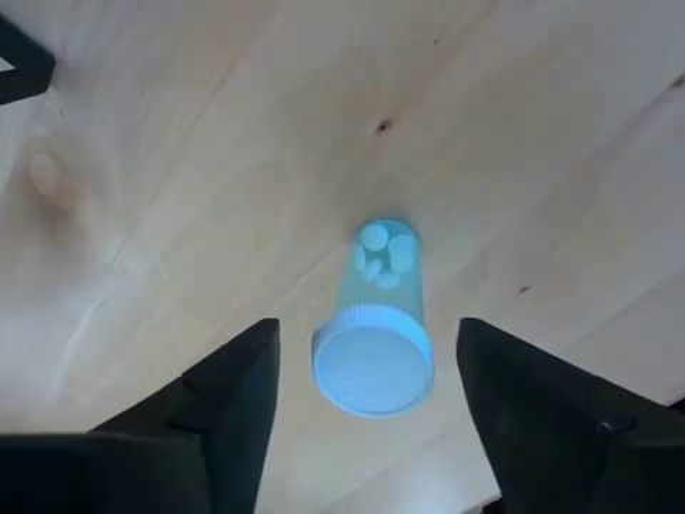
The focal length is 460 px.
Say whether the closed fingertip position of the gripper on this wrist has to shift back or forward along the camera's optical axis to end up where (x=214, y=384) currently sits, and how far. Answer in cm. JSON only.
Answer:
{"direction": "back", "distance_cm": 4.0}

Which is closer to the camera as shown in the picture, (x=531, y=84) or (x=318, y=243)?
(x=531, y=84)

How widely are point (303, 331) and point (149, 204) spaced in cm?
7.2

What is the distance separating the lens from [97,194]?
0.519 ft

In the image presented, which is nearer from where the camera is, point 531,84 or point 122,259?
point 531,84

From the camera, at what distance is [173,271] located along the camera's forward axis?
0.555 ft

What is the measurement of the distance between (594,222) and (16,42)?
0.600 ft

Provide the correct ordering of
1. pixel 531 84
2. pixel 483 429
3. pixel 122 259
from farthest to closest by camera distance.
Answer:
1. pixel 122 259
2. pixel 531 84
3. pixel 483 429

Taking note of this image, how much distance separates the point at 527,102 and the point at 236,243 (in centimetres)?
10.1

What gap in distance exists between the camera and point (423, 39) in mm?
124

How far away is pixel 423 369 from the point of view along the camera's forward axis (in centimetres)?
9.7

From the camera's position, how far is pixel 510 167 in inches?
5.38

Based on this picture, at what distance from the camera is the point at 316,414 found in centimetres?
19.4

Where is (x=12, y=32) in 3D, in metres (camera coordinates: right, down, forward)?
(-0.100, -0.068, 0.135)

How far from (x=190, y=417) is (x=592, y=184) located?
12.7cm

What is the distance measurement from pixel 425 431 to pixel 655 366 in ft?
0.28

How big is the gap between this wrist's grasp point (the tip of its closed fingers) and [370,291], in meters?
0.01

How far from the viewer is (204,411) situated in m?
0.06

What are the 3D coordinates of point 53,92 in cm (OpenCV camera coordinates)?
(-9.2, -5.3, 14.3)

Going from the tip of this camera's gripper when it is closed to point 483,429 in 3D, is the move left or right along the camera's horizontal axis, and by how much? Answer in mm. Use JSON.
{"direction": "right", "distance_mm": 21}

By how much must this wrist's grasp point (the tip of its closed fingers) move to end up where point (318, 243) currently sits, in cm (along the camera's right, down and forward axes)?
(-1.4, -2.5, 4.6)

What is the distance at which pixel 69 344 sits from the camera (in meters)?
0.19

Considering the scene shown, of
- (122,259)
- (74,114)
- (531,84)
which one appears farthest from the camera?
(122,259)

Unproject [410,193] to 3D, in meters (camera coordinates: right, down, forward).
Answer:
(0.021, -0.020, 0.144)

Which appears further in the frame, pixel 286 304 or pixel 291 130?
pixel 286 304

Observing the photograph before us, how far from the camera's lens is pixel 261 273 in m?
0.17

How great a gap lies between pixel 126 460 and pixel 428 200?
12.0 centimetres
